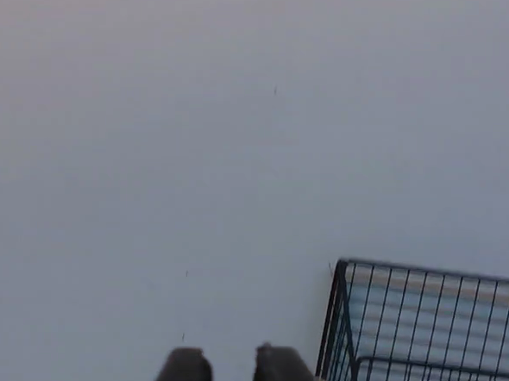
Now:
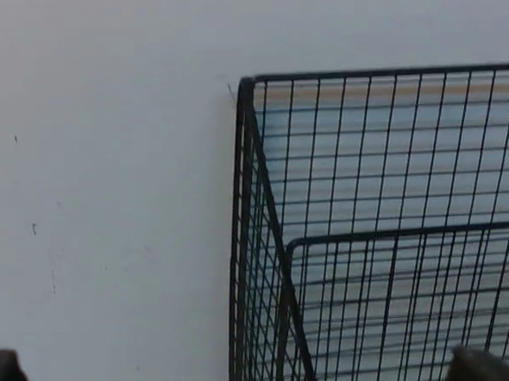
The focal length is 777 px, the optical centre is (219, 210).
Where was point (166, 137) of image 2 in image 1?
[284, 290]
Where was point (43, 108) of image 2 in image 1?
[211, 256]
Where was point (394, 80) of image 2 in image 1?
[442, 280]
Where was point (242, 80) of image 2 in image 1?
[339, 261]
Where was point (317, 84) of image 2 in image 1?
[389, 272]
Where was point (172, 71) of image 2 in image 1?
[295, 247]
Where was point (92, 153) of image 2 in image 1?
[235, 292]
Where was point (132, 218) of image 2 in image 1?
[251, 343]
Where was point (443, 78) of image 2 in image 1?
[477, 284]
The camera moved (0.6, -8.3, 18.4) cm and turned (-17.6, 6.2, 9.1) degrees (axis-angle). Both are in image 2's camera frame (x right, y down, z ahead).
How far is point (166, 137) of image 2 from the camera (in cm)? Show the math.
Same point in image 1: (284, 290)
Lens distortion: small
With the camera's turn undone = (284, 290) rotated by (17.6, -6.2, -9.1) degrees = (193, 45)
Shift in y = 45 - 137 = -92 px
Pixels from centre = 45 - 210 = -165 px
Depth = (focal length * move down - pixels from centre * move ahead) / shift = (777 * (-8.3) - (-165) * 18.4) / (-92) = (-6449.1 - (-3036)) / (-92) = -3413.1 / (-92) = 37.1 cm
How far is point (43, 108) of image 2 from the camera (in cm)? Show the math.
Same point in image 1: (211, 256)
Lens distortion: small
With the camera's turn undone = (211, 256) rotated by (17.6, -6.2, -9.1) degrees = (113, 21)
Shift in y = 21 - 108 = -87 px
Pixels from centre = 21 - 210 = -189 px
Depth = (focal length * move down - pixels from centre * move ahead) / shift = (777 * (-8.3) - (-189) * 18.4) / (-87) = (-6449.1 - (-3477.6)) / (-87) = -2971.5 / (-87) = 34.2 cm
